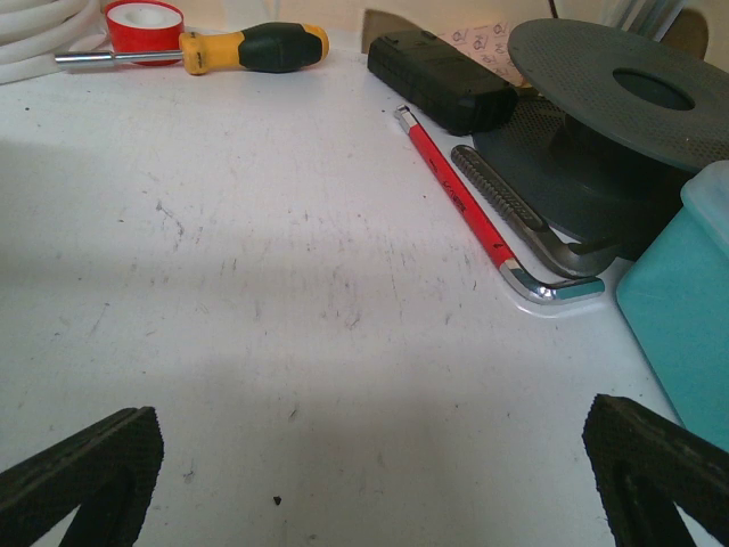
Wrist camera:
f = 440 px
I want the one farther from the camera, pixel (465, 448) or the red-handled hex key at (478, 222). red-handled hex key at (478, 222)
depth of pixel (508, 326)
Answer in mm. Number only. 216
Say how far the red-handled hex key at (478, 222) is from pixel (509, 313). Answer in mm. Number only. 58
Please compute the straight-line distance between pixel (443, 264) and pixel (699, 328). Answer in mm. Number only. 116
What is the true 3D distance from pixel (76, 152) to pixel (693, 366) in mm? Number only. 322
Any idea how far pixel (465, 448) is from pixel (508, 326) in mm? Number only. 69
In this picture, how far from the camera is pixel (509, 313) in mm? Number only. 222
